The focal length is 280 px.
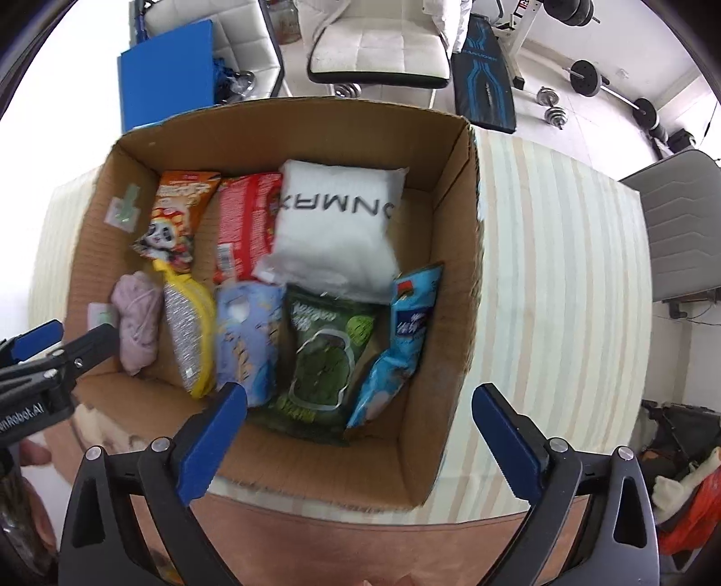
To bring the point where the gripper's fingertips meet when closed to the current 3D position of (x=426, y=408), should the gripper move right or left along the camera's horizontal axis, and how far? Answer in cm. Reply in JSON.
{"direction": "right", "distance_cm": 4.4}

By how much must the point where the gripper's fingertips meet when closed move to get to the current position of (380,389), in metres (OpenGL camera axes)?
(0.017, -0.029, -0.073)

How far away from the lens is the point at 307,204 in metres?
0.174

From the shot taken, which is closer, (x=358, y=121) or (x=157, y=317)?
(x=358, y=121)

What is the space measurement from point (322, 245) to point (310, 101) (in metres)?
0.094

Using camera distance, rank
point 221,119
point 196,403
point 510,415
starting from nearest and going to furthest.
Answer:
point 510,415, point 221,119, point 196,403

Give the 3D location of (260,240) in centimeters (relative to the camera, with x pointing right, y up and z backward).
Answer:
(-7.3, 4.8, -19.9)

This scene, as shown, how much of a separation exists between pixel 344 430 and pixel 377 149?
20.9cm

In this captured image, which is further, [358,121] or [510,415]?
[358,121]

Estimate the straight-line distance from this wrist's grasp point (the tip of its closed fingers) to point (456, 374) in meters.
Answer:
0.049

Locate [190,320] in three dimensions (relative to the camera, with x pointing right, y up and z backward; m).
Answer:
(-0.134, -0.014, -0.196)

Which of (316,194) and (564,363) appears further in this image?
(564,363)

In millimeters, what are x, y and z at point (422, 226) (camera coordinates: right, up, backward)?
(54, 63, -217)

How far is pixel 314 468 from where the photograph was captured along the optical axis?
0.162m

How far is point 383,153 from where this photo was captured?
17.7 cm

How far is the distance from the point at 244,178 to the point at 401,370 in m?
0.208

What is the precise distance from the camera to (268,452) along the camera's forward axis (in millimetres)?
171

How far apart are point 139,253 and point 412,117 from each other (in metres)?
0.268

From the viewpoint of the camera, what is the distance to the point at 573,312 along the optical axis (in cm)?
21.3

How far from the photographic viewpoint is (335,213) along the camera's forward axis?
0.170 metres

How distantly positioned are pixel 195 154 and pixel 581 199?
392 millimetres

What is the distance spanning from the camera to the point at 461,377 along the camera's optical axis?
125 mm

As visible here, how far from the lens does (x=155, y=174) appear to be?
0.704 ft

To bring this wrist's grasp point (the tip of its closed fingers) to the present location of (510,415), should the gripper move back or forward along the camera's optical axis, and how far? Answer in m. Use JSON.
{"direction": "back", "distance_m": 0.049}

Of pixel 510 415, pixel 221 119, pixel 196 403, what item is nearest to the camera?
pixel 510 415

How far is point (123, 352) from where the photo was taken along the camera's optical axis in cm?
19.8

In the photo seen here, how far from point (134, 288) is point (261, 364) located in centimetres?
15.3
